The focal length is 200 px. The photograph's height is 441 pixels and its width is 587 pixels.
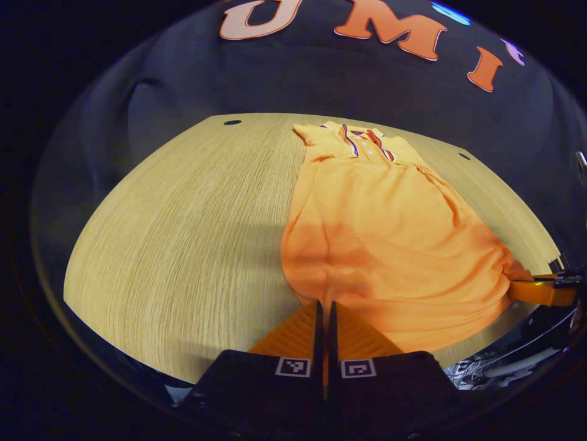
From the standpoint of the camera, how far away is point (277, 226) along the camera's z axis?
220mm

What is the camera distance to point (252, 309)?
0.151m

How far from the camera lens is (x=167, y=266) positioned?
0.577 ft

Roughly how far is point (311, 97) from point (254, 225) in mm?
605

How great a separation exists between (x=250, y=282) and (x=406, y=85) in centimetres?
77.8

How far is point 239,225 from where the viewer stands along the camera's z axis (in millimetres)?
220

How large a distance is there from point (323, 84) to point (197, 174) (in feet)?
1.776

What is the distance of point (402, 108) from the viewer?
0.524 m

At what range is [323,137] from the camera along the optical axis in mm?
392

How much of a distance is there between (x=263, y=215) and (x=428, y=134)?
2.555 ft

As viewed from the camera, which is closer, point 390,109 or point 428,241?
point 428,241

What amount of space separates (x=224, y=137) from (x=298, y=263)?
411 millimetres

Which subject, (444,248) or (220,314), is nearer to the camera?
(220,314)

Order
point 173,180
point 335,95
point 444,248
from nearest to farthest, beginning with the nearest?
point 444,248
point 173,180
point 335,95

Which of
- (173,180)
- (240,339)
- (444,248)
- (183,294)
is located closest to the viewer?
(240,339)

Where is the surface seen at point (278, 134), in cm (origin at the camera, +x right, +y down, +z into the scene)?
(-4.3, -23.5, 43.3)

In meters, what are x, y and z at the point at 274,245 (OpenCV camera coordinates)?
(-0.020, 0.030, 0.201)

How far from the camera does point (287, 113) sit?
0.620 m

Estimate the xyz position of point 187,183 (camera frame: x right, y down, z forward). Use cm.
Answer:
(-17.5, -6.8, 28.1)

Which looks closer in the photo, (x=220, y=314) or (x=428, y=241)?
(x=220, y=314)

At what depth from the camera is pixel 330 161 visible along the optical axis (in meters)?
0.320

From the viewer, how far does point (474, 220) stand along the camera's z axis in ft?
0.722

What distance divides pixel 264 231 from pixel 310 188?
98 millimetres
